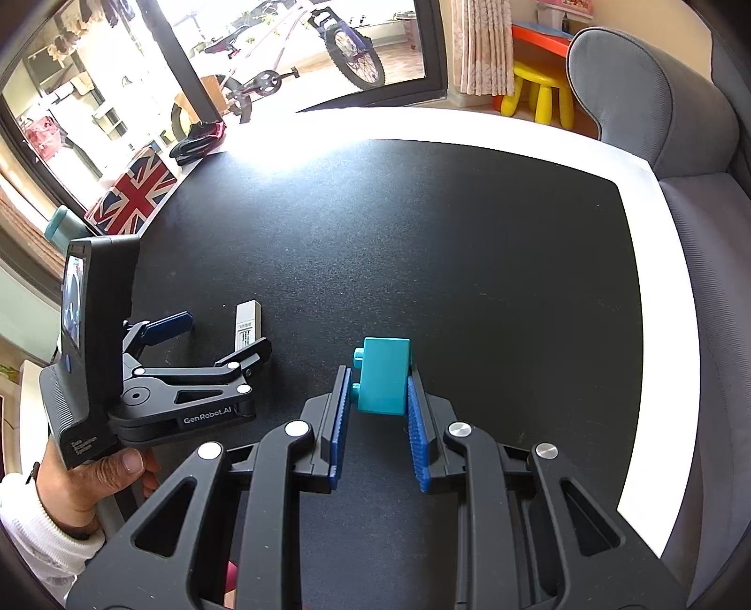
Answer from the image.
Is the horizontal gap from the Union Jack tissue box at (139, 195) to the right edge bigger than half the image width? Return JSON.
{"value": "yes"}
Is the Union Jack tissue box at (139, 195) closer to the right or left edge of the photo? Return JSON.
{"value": "left"}
